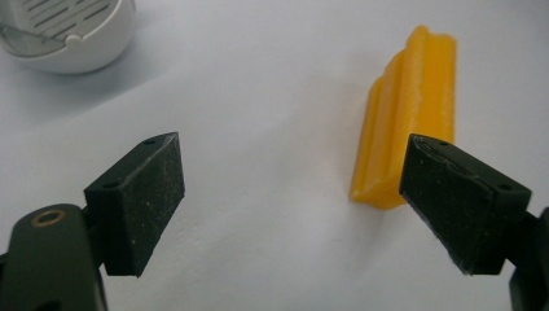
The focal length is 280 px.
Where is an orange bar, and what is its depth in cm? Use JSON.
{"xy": [411, 97], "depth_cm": 15.8}
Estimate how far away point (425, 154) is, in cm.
8.7
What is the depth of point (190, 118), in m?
0.211
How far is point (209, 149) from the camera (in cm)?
20.3
